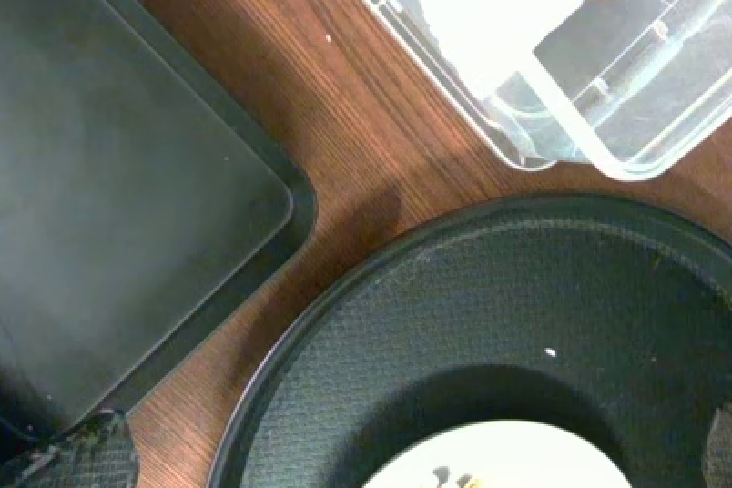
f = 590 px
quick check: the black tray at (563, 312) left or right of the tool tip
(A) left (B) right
B
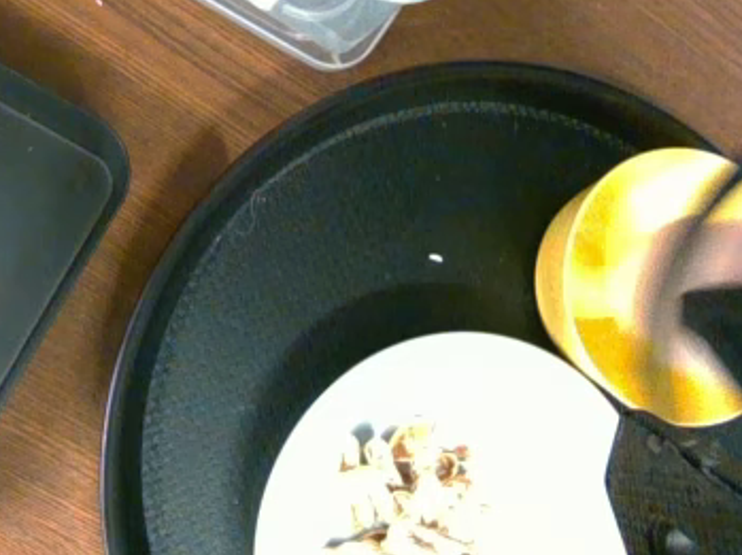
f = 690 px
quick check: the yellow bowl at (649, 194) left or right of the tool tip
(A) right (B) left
A
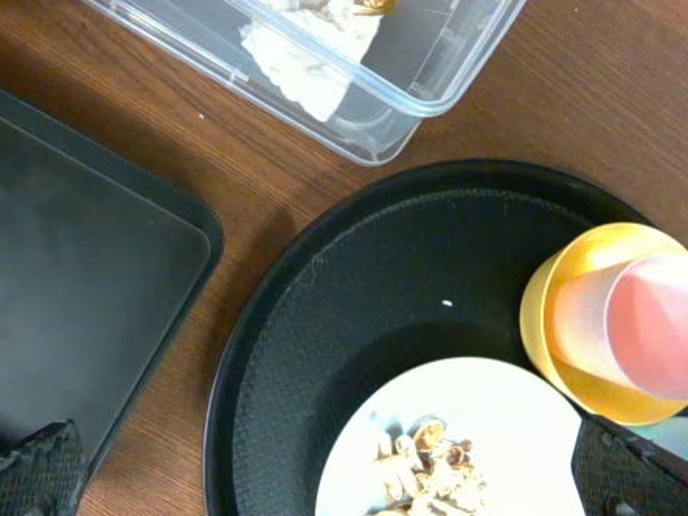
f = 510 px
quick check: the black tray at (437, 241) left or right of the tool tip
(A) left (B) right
B
